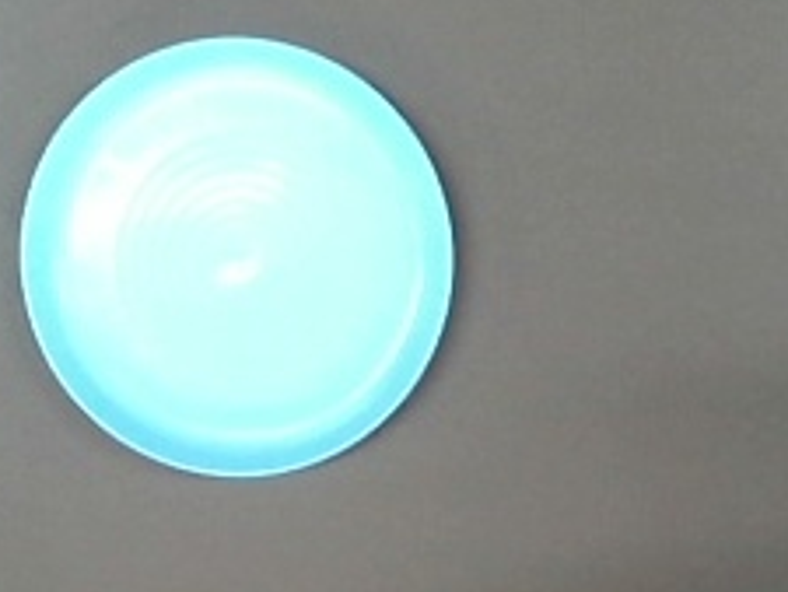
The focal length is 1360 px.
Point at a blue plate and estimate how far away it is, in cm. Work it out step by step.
Position in the image: (239, 257)
Opposite edges: (213, 476), (261, 41)
Apparent span = sqrt((261 - 213)^2 + (476 - 41)^2) = 438 px
Physical span ≈ 18.6 cm
Distance = focal length * physical span / apparent span = 1360 * 18.6 / 438 = 57.8 cm
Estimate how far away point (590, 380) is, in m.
0.605
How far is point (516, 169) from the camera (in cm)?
59.1
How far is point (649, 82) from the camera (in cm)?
58.3
